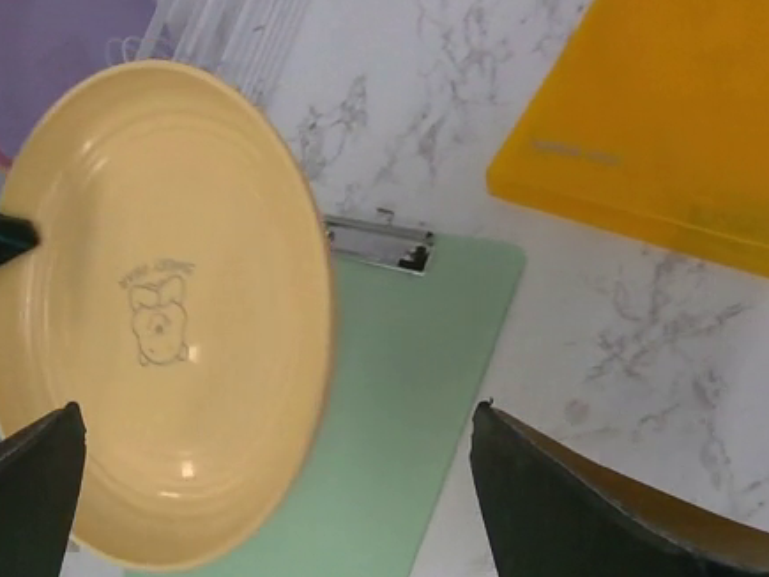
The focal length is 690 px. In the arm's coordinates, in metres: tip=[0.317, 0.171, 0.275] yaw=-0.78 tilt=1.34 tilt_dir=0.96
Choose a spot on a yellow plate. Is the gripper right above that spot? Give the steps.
Yellow plate: pixel (168, 307)
Going straight down, the gripper lands at: (586, 542)
Gap right in the picture ≈ -0.106 m
Gap up in the picture ≈ 0.085 m
Picture right, in the arm's axes = (cos(yaw), sin(yaw)) = (cos(-0.78), sin(-0.78)) = (0.711, -0.703)
Picture up, in the arm's axes = (-sin(yaw), cos(yaw)) = (0.703, 0.711)
Move = gap right · picture right + gap up · picture up = -0.106 · (0.711, -0.703) + 0.085 · (0.703, 0.711) = (-0.016, 0.135) m
Target = tip + move = (0.317, 0.171) + (-0.016, 0.135) = (0.301, 0.306) m
Distance to move = √((-0.016)² + 0.135²) = 0.136 m
Lined up (within 0.02 m)? 0.136 ≥ 0.02, so no
